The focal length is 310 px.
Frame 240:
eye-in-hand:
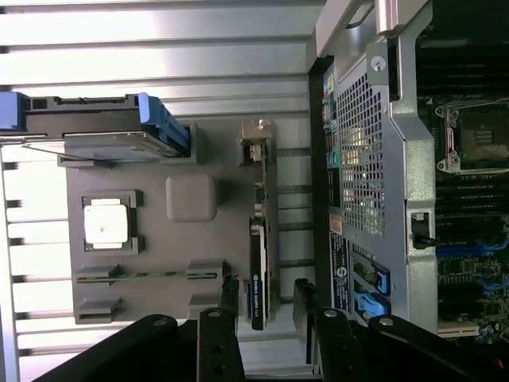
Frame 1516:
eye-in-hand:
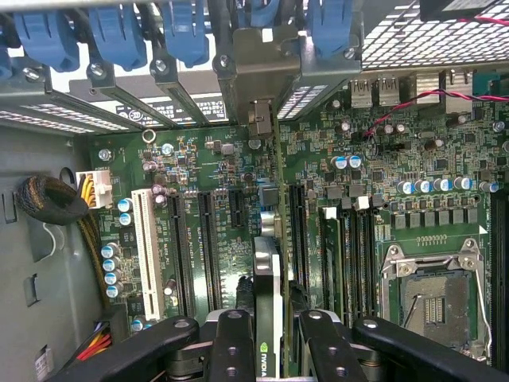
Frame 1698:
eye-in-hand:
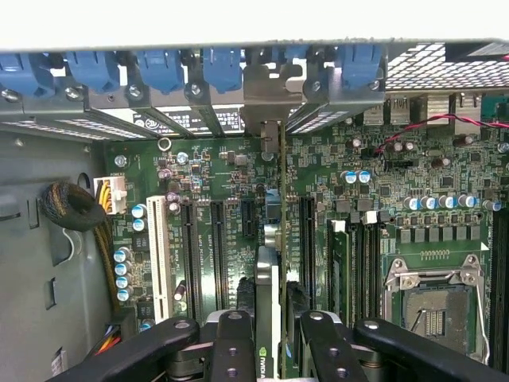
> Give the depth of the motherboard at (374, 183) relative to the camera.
Approx. 22.1 centimetres
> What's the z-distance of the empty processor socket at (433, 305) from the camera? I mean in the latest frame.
Approx. 23.0 centimetres
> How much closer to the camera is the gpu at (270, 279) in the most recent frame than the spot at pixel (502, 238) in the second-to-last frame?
8.1 centimetres
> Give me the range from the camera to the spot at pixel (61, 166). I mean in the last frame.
Approx. 17.2 centimetres
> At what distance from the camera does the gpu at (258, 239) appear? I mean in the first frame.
Approx. 25.5 centimetres
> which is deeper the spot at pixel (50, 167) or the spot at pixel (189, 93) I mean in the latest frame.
The spot at pixel (50, 167)
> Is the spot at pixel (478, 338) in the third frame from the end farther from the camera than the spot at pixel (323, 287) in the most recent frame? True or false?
True
